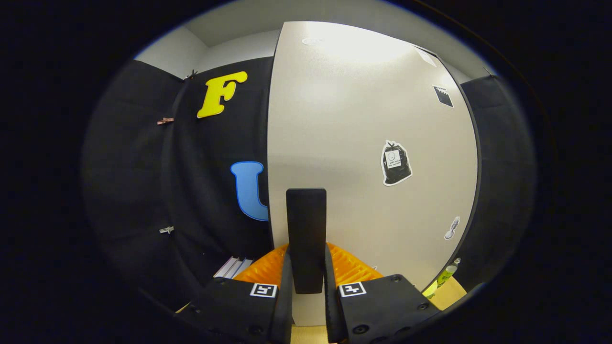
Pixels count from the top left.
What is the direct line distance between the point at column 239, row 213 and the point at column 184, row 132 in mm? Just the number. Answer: 594
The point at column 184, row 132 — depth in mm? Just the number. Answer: 611
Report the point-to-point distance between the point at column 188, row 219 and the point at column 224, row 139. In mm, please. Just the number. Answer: 526
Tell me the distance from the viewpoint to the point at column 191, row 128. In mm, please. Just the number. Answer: 616
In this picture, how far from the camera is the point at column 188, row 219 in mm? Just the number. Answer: 630
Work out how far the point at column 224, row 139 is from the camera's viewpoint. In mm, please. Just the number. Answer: 632
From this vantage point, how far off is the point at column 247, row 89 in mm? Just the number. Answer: 610
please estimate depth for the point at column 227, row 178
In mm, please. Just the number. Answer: 646
